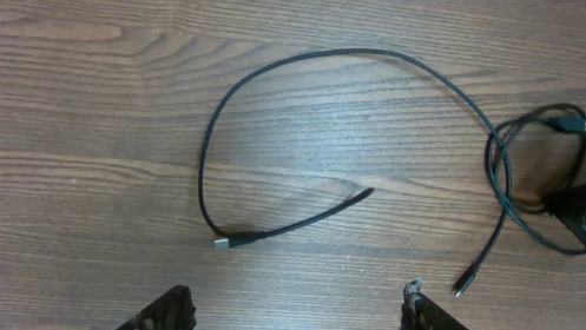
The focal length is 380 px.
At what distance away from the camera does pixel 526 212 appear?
40.2 cm

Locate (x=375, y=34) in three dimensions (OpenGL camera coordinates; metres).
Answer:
(0.083, 0.130, -0.384)

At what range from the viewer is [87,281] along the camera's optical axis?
0.362 m

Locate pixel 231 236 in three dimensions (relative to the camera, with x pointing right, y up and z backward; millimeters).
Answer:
(-60, -70, -373)

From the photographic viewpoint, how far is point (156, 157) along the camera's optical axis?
0.366 metres

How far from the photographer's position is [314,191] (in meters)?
0.381

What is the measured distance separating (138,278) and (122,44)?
0.222 m

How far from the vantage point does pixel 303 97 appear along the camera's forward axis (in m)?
0.378

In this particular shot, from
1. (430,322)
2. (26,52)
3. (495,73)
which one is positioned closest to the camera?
(430,322)

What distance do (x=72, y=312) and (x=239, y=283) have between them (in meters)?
0.159

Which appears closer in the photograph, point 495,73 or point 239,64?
point 239,64

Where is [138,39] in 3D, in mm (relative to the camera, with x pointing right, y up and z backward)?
(-144, 117, -363)

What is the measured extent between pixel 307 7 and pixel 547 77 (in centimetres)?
26.6

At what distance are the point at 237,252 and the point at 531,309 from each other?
1.064 feet

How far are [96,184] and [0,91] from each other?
0.387 ft

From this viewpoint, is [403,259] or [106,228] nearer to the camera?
[106,228]

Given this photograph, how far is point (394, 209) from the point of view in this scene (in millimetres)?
389

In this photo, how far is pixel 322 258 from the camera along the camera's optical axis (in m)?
0.383

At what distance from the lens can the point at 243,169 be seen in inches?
14.72

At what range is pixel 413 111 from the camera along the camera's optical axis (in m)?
0.389

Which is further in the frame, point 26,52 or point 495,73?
point 495,73

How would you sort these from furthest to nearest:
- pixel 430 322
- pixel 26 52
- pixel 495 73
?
pixel 495 73 → pixel 26 52 → pixel 430 322

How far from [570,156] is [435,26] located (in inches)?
8.05
